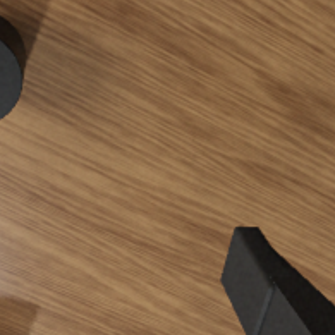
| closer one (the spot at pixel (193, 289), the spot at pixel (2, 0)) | the spot at pixel (2, 0) |
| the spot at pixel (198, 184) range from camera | 0.219 meters |
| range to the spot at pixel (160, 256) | 0.238 meters |
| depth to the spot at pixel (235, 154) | 0.214 meters |
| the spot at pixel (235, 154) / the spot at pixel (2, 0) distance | 0.116 meters |
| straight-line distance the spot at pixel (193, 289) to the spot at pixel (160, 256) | 0.028 meters |
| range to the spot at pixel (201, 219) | 0.230 meters |
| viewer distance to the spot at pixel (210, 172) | 0.216 meters |
